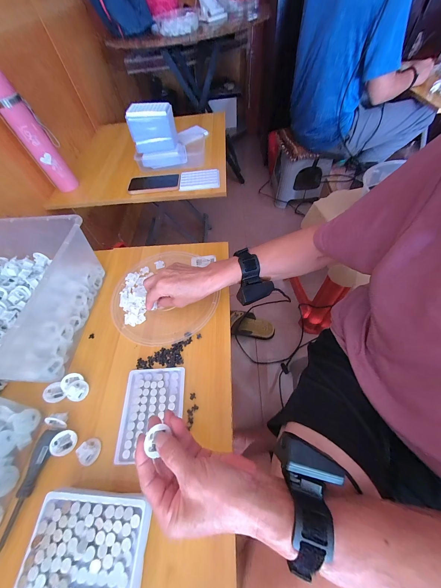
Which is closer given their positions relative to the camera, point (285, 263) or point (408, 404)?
point (408, 404)

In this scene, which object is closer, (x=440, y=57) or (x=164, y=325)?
(x=164, y=325)

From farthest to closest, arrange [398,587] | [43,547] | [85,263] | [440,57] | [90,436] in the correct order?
[440,57] → [85,263] → [90,436] → [43,547] → [398,587]

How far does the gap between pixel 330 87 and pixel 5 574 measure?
1319 mm

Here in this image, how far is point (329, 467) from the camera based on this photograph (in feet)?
0.742

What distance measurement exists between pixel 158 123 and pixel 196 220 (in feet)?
1.764

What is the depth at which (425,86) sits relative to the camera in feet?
2.443

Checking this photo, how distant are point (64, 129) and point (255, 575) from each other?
3.493 ft

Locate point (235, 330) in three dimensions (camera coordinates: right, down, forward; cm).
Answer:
(5.9, 14.8, 85.0)

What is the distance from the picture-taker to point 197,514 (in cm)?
19.6

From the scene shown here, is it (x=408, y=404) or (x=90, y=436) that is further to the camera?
(x=90, y=436)

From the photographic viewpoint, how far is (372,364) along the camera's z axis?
0.318 metres

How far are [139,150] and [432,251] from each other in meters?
0.760

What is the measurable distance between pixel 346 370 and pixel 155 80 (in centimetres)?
155.3

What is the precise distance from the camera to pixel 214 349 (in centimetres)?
38.3

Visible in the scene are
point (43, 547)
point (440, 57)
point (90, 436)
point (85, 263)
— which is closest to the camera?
point (43, 547)

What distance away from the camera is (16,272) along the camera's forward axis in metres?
0.430

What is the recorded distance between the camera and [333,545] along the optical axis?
0.185m

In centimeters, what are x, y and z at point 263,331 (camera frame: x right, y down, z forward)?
(17.1, 14.9, 84.5)

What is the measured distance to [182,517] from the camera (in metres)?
0.199

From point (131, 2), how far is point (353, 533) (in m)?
1.248

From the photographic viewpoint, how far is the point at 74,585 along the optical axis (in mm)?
222

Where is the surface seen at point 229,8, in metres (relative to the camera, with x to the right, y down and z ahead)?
(0.031, -1.002, 0.741)
